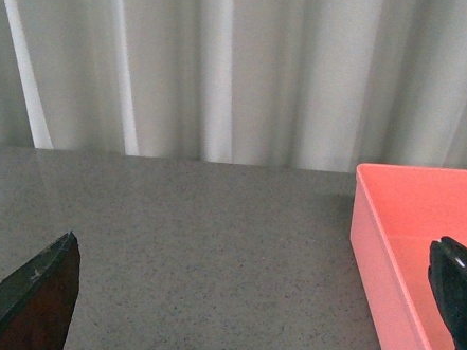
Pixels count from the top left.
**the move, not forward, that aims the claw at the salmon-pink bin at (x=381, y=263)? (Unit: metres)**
0.153 m to the right and 0.222 m down in the gripper frame.

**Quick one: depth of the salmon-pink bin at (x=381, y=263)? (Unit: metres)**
0.400 m.

